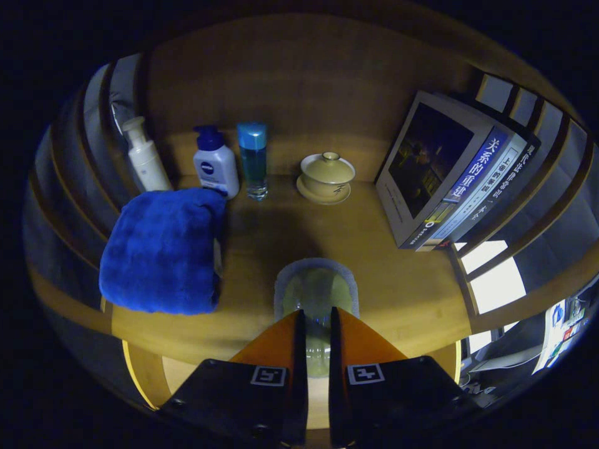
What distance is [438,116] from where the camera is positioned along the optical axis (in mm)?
176

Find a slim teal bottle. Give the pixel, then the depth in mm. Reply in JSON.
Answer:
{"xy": [253, 161], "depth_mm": 255}

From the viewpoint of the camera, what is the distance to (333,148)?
0.321 meters

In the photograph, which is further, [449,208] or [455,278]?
[455,278]

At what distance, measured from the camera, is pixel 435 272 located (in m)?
0.260

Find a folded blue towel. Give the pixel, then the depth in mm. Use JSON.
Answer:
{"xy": [166, 249], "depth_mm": 185}

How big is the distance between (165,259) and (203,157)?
156mm

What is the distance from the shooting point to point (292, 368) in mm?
61

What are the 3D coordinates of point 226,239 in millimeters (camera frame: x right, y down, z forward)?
(-103, 22, 272)

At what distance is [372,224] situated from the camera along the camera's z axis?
315 millimetres

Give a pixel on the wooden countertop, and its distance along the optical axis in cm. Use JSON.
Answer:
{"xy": [400, 280], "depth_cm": 25.1}

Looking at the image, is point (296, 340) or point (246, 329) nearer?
point (296, 340)

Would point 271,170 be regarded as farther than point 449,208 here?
Yes

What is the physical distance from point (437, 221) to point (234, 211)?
29.2 centimetres

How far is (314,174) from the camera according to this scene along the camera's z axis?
284mm

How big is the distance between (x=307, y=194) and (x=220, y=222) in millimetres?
141

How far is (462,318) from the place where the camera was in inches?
8.08

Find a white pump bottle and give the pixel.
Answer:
[144, 159]

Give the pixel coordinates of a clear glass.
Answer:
(316, 293)

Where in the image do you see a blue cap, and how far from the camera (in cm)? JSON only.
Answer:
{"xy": [209, 139], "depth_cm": 22.1}

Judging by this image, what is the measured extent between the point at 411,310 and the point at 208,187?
36.1 cm

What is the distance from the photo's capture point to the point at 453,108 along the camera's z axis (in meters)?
0.145

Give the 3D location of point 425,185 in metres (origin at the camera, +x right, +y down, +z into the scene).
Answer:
(0.160, -0.060, 0.224)
